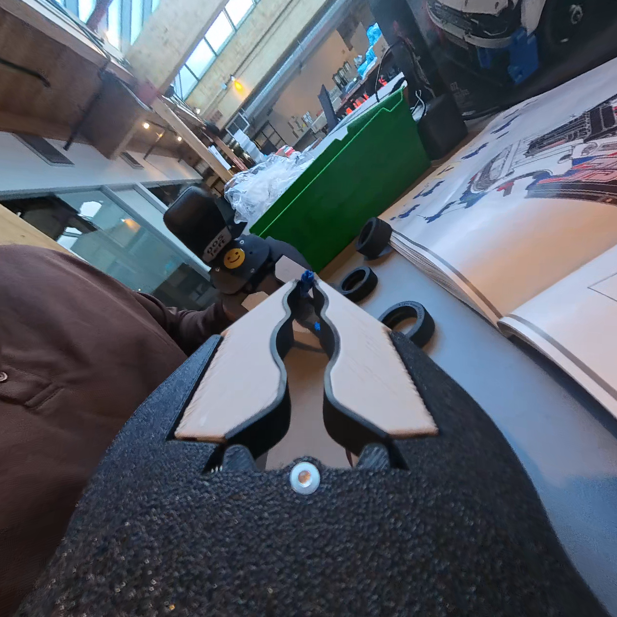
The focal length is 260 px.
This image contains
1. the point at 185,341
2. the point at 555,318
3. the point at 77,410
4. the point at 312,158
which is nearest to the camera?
the point at 555,318

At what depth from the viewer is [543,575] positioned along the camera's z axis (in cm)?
4.3

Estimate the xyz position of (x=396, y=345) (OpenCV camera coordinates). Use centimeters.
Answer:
(3.0, 1.3, 9.1)

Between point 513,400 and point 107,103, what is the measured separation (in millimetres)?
6167

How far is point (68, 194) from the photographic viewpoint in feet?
10.718

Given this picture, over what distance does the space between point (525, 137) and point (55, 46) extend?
5.140m

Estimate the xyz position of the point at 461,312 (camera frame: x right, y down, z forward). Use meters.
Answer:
(0.104, 0.002, 0.180)

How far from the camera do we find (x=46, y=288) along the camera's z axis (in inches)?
11.35

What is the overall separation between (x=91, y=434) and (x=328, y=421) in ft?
0.888

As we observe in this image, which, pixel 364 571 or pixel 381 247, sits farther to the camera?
pixel 381 247

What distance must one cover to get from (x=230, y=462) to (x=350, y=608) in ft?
0.105

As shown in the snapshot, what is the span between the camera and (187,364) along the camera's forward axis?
83mm

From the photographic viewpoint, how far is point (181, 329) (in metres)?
0.432

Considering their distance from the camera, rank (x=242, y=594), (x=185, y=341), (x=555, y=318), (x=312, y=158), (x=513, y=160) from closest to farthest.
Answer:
1. (x=242, y=594)
2. (x=555, y=318)
3. (x=513, y=160)
4. (x=185, y=341)
5. (x=312, y=158)

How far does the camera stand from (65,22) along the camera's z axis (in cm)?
290.7

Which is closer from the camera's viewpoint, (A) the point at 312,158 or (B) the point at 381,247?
(B) the point at 381,247

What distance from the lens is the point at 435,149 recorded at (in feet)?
1.189

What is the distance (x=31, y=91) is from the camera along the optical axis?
3.220 meters

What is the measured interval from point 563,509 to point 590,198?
0.458 feet

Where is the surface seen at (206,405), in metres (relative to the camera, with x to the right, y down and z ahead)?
(-0.027, 0.026, 0.070)

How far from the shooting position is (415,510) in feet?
0.155

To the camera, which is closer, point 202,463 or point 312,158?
point 202,463

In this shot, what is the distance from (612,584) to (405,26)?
54.1 centimetres
